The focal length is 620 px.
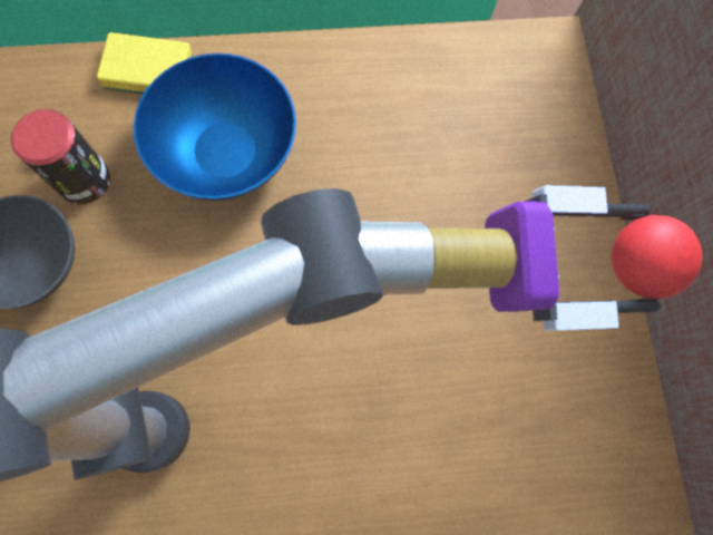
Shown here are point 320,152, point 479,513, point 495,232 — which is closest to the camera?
point 495,232

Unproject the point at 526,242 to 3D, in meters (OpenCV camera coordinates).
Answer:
(0.117, -0.017, 0.424)

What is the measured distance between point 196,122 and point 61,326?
1.659 ft

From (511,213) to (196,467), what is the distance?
0.462m

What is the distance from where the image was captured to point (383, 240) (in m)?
0.398

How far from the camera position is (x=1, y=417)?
302 millimetres

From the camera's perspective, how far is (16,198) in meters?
0.711

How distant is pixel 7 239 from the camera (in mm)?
738

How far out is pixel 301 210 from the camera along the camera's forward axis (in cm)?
38.4

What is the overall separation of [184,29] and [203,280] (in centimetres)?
107.0

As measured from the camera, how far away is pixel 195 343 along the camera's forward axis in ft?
1.154

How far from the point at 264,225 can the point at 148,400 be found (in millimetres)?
358

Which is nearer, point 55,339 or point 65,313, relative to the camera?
point 55,339

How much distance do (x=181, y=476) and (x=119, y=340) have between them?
40.6 centimetres

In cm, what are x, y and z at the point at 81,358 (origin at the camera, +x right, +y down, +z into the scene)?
(-14.4, 4.8, 32.3)

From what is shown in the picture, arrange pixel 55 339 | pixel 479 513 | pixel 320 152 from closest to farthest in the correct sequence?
1. pixel 55 339
2. pixel 479 513
3. pixel 320 152

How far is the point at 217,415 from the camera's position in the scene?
2.304 feet

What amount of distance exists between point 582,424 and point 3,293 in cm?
68.8

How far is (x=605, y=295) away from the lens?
759 mm

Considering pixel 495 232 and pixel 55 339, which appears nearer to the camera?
pixel 55 339

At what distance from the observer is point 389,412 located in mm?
711

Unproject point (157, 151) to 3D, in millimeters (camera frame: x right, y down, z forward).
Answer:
(-242, -141, 749)
